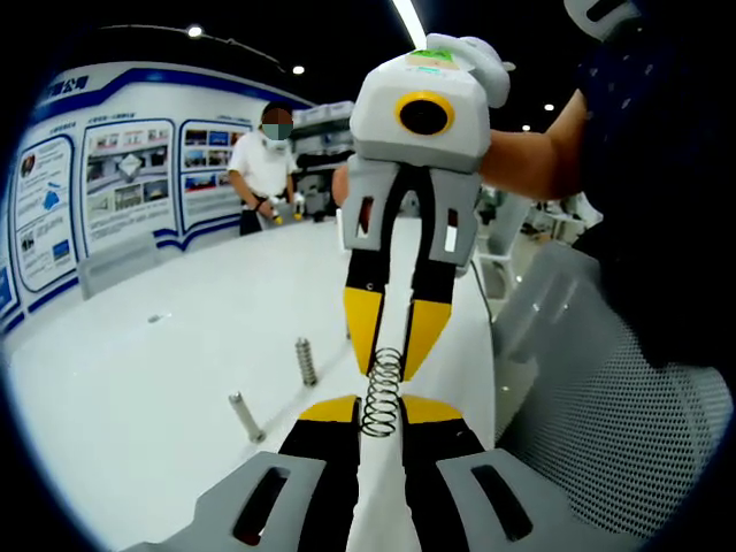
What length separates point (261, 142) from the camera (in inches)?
47.15

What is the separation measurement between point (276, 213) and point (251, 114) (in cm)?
185.6

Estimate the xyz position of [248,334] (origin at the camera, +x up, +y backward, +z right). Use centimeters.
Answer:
(-8.0, -33.8, -19.4)

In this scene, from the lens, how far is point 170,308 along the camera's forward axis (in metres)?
0.397

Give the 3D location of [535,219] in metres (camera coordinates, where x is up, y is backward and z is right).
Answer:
(1.404, -4.456, 3.577)

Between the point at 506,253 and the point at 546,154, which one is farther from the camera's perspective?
the point at 506,253

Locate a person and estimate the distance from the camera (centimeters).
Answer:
(267,161), 126.0 centimeters

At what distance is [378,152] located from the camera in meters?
0.127

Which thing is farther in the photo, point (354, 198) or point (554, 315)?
point (554, 315)

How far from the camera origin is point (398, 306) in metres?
0.427

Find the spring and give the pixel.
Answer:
[382,390]

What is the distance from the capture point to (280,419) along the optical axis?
0.653 ft

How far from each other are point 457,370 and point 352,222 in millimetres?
223

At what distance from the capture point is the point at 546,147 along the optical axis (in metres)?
0.222

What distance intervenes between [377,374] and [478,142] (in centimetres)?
13.8

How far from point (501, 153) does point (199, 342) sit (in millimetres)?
493

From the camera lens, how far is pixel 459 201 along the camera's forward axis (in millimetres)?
132

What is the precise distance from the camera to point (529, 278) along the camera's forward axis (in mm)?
298
